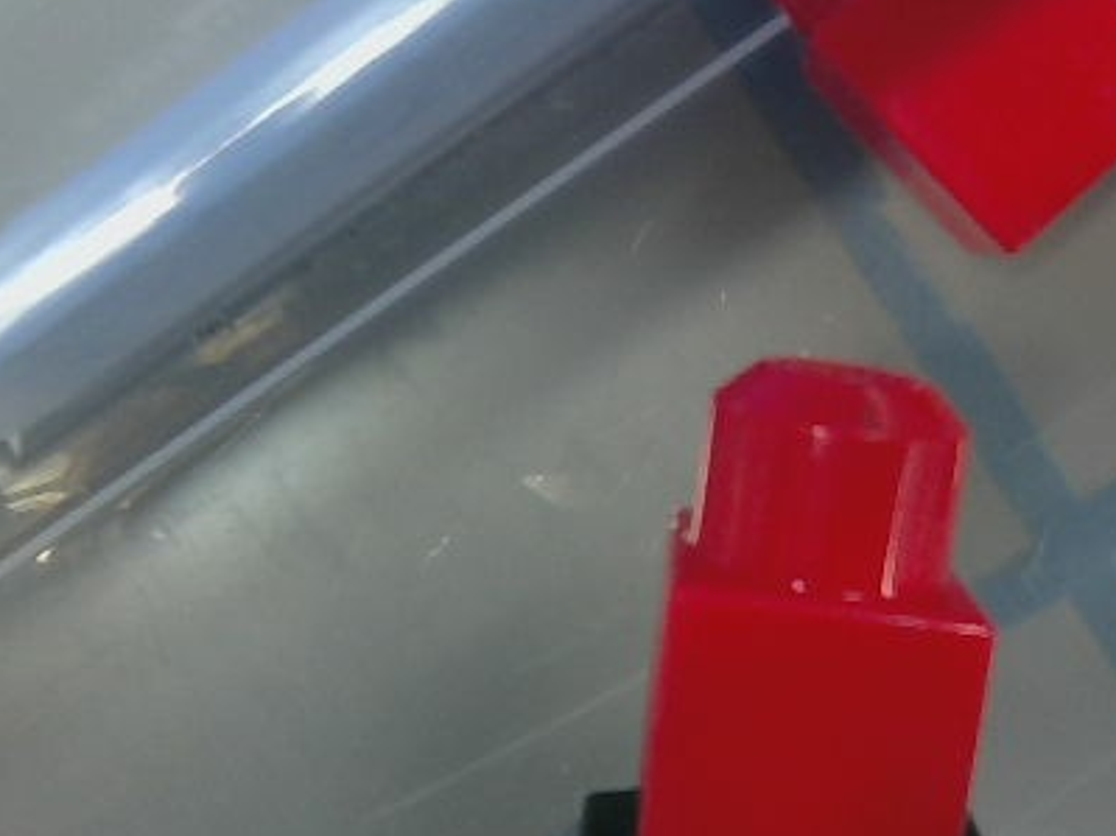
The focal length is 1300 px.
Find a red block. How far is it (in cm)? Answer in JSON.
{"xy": [826, 652], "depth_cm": 11.9}
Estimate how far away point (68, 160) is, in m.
0.12
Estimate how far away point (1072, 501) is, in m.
0.20
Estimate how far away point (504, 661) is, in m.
0.21
